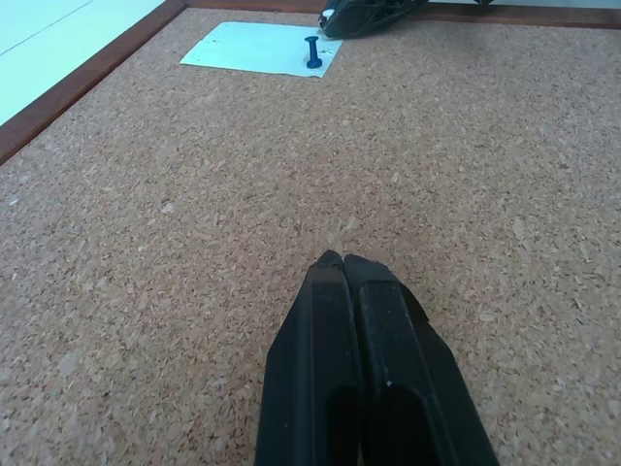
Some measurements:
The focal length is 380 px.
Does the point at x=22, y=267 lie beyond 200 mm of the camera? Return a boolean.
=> false
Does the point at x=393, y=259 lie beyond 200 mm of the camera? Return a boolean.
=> false
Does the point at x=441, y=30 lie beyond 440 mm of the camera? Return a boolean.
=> false
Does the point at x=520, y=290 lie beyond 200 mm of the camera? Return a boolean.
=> false
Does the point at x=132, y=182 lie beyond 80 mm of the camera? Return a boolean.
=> true
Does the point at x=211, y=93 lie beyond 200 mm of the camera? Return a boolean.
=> false
